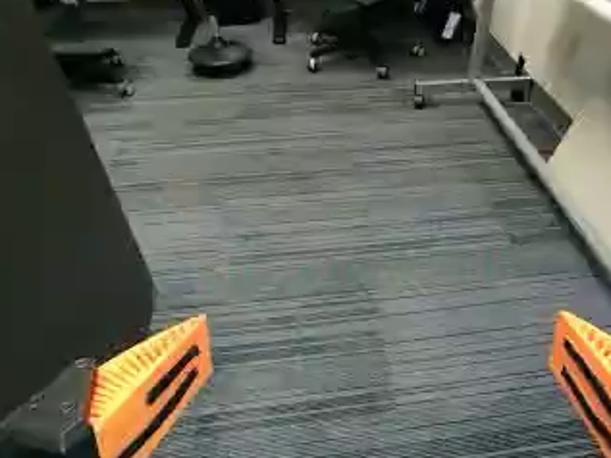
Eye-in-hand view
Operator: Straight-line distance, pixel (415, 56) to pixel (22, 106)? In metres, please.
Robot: about 2.18 meters
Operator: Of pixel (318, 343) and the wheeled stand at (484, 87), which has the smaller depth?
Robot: pixel (318, 343)
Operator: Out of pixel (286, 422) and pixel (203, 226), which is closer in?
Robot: pixel (286, 422)
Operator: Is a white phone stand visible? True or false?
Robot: false
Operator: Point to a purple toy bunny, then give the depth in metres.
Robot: purple toy bunny not found
